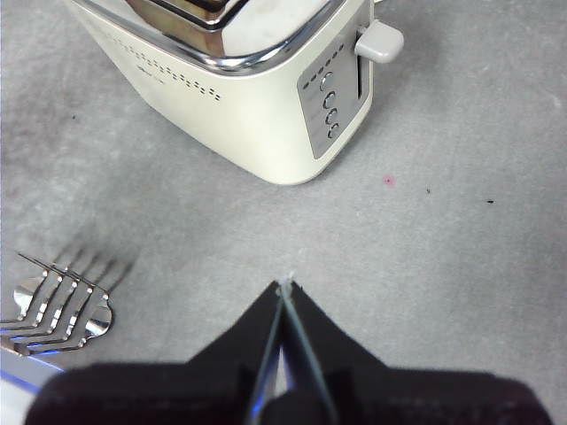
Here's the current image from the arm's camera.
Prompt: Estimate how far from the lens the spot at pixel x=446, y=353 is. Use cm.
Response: 32 cm

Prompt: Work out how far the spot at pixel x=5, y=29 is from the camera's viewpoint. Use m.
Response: 0.57 m

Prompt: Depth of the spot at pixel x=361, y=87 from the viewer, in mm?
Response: 342 mm

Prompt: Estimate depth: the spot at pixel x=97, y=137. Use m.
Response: 0.47 m

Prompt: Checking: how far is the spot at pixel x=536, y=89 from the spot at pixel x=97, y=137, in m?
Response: 0.47 m

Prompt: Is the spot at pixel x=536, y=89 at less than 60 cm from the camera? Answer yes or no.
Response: Yes

